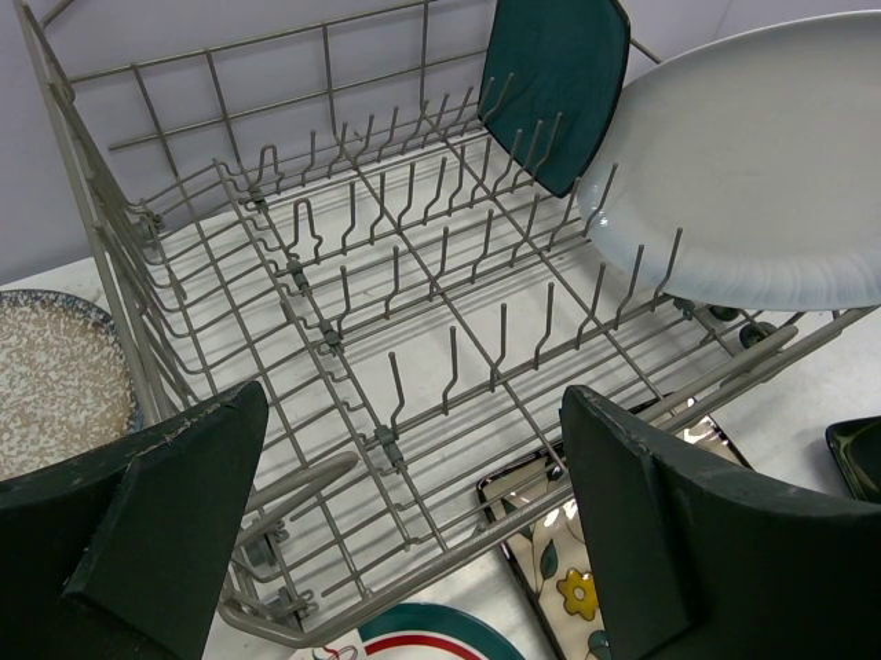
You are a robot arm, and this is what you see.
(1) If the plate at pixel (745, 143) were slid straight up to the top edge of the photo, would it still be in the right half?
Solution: Yes.
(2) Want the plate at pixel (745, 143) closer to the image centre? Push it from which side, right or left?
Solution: Right.
